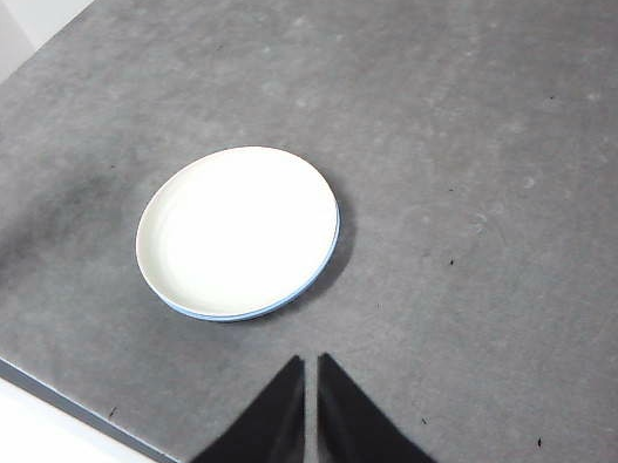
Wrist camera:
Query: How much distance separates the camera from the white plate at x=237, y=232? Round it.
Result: The depth of the white plate at x=237, y=232 is 54 centimeters.
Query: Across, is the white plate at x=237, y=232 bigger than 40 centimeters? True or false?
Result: False
